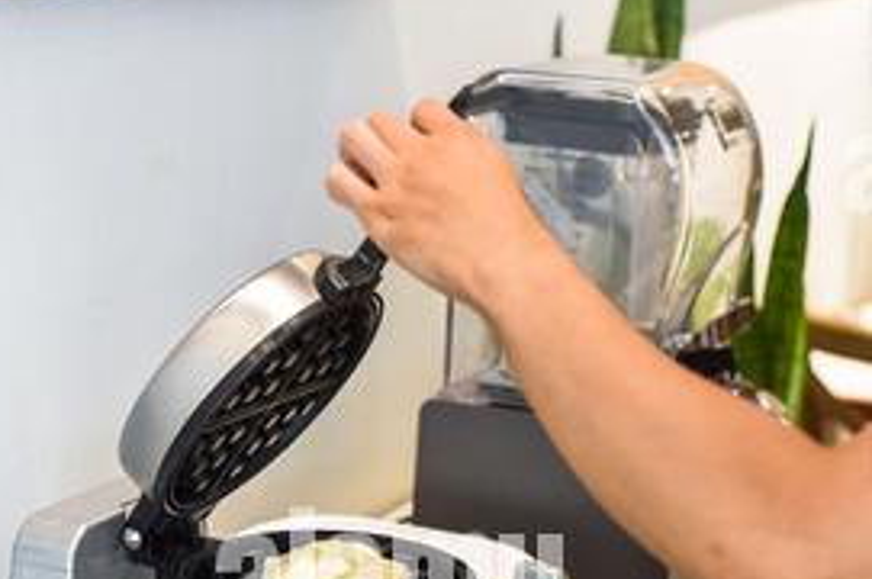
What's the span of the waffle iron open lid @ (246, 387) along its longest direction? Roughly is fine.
~23 cm
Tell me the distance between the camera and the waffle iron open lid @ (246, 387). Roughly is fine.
~188 cm
